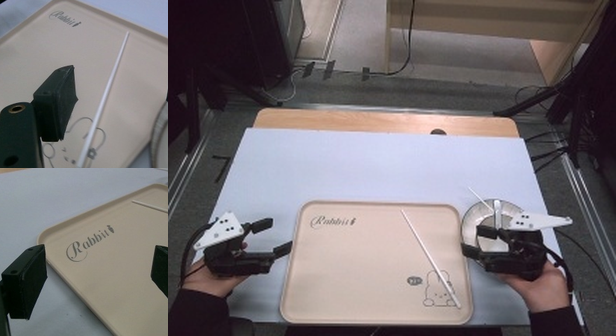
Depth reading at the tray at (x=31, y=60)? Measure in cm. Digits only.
33.0

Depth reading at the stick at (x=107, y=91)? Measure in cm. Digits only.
21.9

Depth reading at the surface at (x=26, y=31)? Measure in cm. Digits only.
40.1

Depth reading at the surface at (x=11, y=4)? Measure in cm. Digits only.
54.0

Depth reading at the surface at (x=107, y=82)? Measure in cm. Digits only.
22.8

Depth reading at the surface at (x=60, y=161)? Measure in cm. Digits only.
19.7

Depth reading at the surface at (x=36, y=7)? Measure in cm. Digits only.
46.3

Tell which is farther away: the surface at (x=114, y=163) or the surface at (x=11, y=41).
surface at (x=11, y=41)

